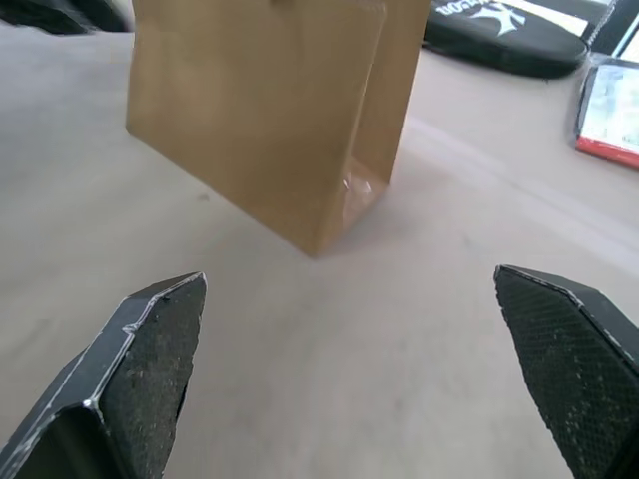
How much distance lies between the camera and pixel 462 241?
245 mm

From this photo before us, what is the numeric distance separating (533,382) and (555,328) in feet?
0.054

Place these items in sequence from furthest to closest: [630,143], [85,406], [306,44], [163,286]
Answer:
[630,143], [306,44], [163,286], [85,406]

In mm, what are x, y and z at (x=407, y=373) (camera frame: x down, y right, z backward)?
(58, 40, -169)

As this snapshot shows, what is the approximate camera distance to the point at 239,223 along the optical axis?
0.748 feet

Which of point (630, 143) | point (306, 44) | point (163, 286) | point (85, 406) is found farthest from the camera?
point (630, 143)

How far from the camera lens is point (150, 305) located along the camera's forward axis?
0.239 feet

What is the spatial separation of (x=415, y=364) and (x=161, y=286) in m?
0.124

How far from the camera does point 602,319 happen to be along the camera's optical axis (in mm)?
67

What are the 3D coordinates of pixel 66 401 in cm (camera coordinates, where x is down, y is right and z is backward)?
(2.3, -3.6, -5.6)

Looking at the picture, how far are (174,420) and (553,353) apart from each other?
7.8cm

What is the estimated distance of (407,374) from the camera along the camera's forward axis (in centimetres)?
16.9

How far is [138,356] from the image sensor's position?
66 mm

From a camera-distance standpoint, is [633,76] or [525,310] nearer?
[525,310]

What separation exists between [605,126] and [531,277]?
1.213 ft

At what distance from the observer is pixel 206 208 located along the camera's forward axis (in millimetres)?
233

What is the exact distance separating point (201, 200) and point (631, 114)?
1.363 feet

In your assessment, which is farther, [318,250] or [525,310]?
[318,250]

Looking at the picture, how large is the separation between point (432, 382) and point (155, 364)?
0.424 feet

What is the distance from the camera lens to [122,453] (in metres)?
0.060

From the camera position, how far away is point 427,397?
6.36 inches

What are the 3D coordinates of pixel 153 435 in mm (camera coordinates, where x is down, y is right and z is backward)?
(35, -29, -69)
